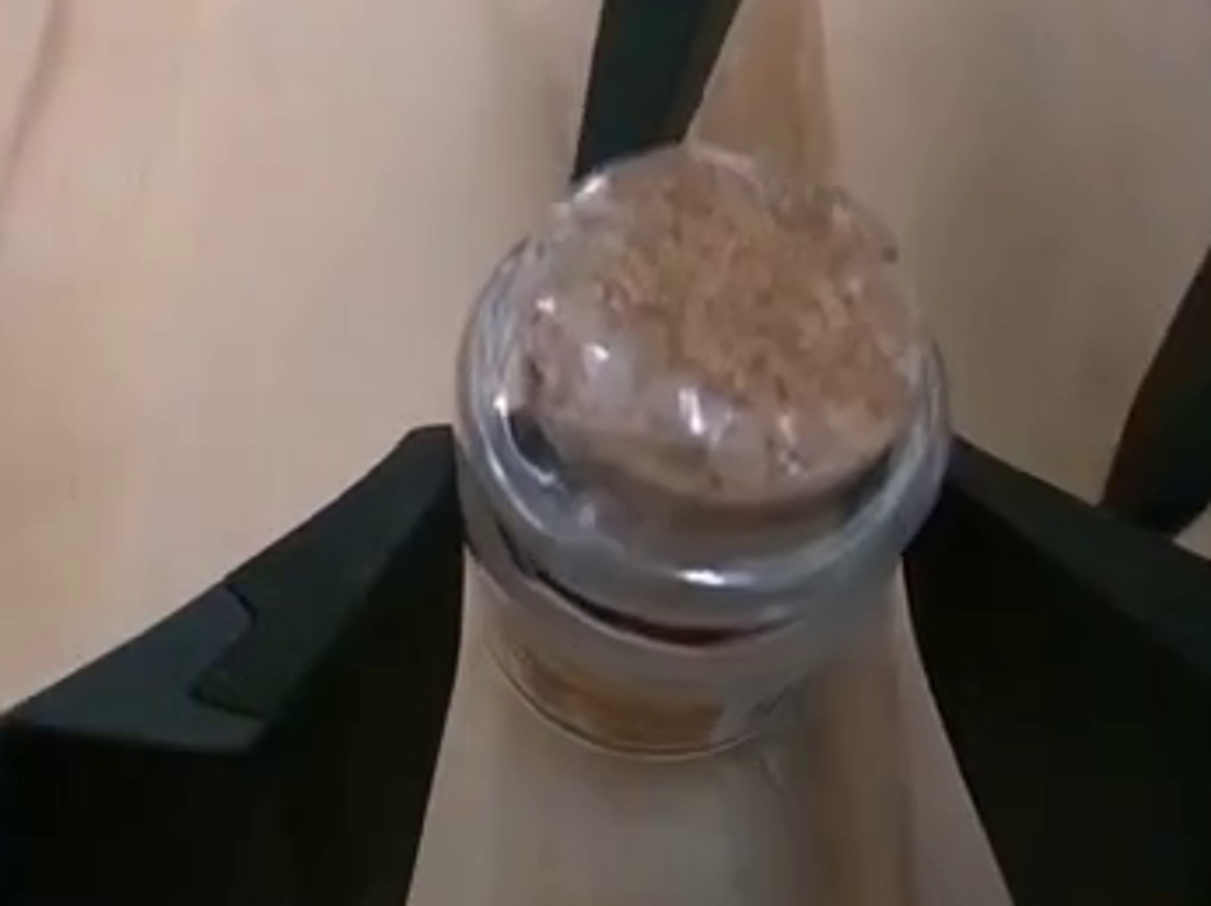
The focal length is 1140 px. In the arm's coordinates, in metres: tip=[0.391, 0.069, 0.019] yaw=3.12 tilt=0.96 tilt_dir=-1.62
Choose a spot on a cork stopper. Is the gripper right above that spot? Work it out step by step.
Cork stopper: pixel (691, 418)
Where the gripper would land: (691, 488)
Offset right in the image ≈ -0.005 m
Offset up in the image ≈ -0.009 m (as if seen from straight overhead; perspective puts the point's pixel above the landing spot)
Image right, in the arm's axes = (cos(yaw), sin(yaw)) = (cos(3.12), sin(3.12)) = (-1.000, 0.022)
Image up, in the arm's axes = (-sin(yaw), cos(yaw)) = (-0.022, -1.000)
Move = offset right × image right + offset up × image up = -0.005 × (-1.000, 0.022) + (-0.009) × (-0.022, -1.000) = (0.005, 0.009) m
New position = tip + move = (0.391, 0.069) + (0.005, 0.009) = (0.396, 0.078) m
Length of the move = √(0.005² + 0.009²) = 0.010 m
Lined up (within 0.02 m)? 0.010 < 0.02, so yes
